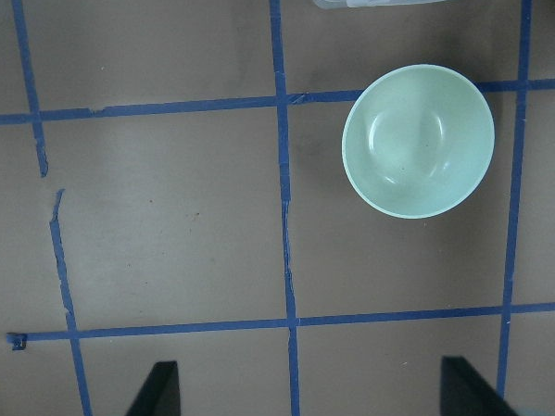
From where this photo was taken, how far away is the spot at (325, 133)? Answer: 17.3 inches.
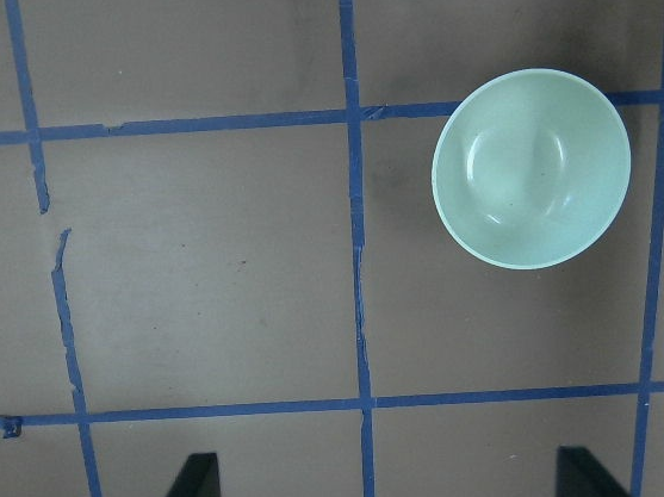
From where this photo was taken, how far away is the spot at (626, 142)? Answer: 14.6 inches.
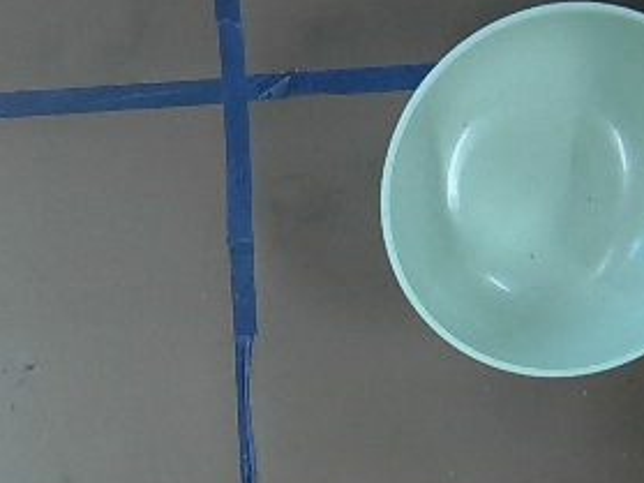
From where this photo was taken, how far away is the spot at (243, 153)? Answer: 17.7 inches.
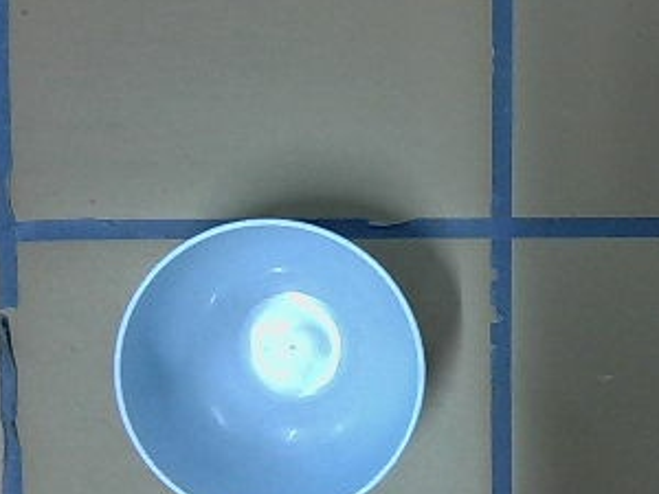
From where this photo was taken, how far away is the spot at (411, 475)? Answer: 20.4 inches.
